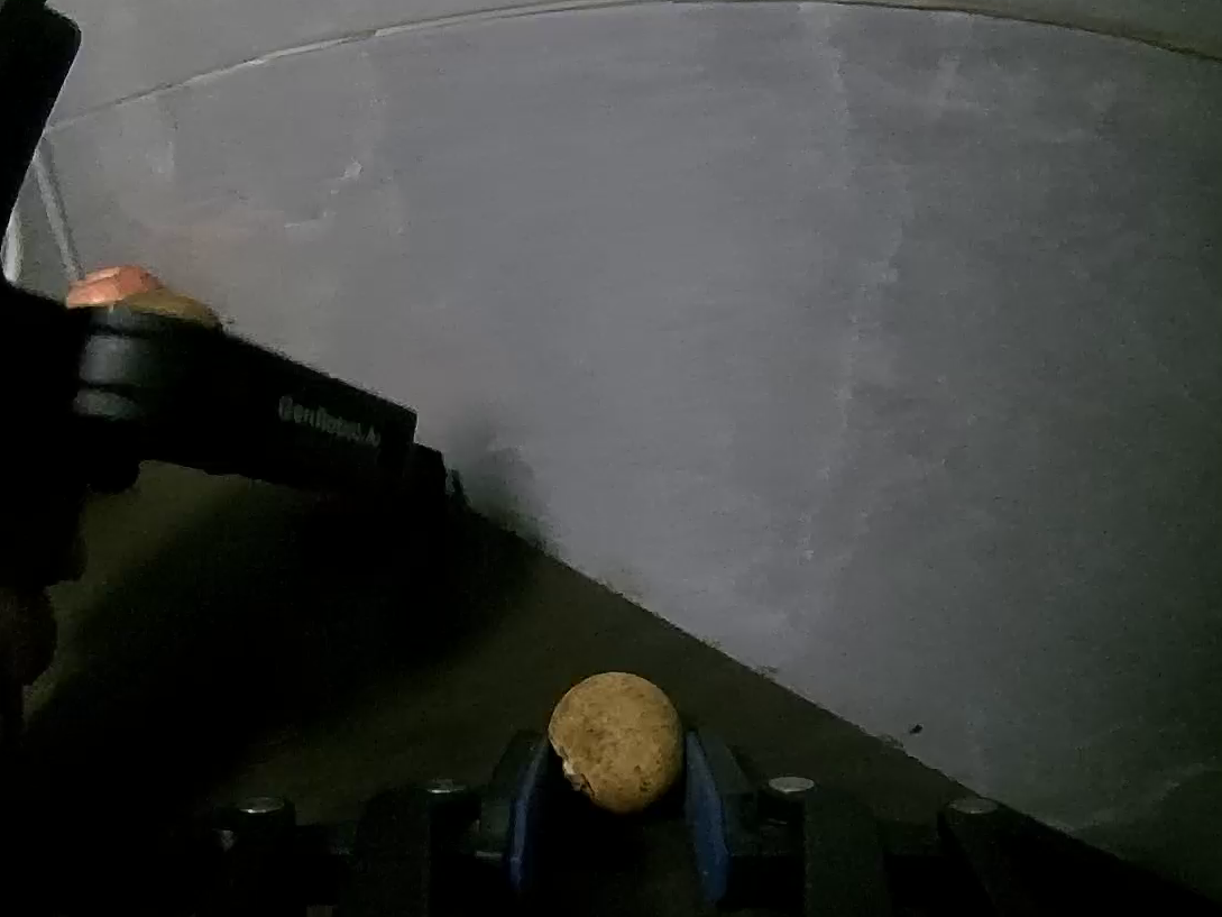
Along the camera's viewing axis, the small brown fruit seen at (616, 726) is 0.141 meters out.
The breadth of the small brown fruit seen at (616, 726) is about 0.024 meters.
